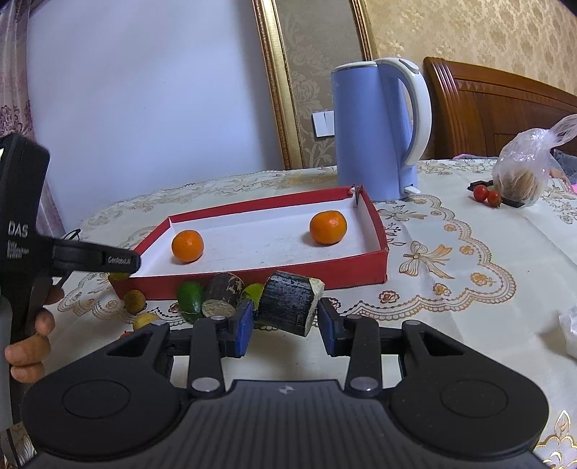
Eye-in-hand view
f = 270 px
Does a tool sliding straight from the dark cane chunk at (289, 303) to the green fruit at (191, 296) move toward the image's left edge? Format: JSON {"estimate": "yes"}
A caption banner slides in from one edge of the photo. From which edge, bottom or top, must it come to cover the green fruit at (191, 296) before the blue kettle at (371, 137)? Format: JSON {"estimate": "bottom"}
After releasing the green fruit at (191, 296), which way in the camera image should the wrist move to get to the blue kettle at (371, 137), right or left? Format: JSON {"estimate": "right"}
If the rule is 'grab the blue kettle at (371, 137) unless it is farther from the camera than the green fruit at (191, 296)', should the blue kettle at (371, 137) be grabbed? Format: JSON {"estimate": "no"}
